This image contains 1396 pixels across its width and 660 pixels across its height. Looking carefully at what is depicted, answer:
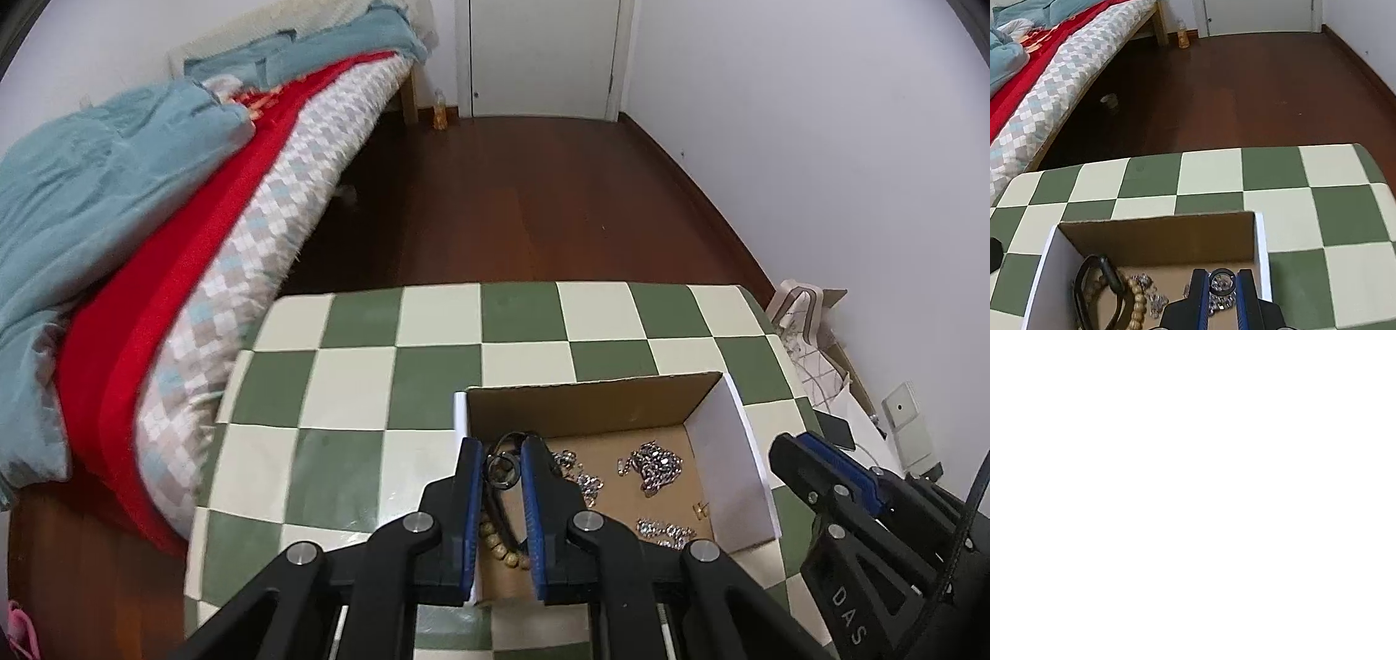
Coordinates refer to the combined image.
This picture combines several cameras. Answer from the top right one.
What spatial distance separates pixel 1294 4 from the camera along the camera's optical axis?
5.999 ft

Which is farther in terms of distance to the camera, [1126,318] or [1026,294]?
[1026,294]

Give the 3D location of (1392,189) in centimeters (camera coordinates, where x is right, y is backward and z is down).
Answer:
(65.9, -80.7, 6.2)

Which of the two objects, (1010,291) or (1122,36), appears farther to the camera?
(1122,36)

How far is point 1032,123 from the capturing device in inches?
22.98

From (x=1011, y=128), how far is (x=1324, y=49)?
1.831 m

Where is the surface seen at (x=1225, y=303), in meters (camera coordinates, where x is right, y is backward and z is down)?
(0.026, -0.227, 0.116)

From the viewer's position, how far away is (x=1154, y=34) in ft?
6.835

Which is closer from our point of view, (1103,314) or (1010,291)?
(1103,314)

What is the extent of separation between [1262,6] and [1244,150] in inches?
76.34

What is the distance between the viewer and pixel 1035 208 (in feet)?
1.201

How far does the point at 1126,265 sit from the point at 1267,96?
47.24 inches

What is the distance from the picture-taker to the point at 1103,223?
0.765ft

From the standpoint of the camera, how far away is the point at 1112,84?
67.49 inches

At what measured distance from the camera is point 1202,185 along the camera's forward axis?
339 mm

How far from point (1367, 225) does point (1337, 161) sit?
3.91 inches

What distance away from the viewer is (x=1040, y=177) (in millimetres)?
418

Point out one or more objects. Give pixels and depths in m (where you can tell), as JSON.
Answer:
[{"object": "open cardboard box", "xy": [1262, 247], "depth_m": 0.187}, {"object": "black strap", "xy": [1091, 299], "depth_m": 0.251}, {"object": "wooden bead bracelet", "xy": [1137, 311]}]
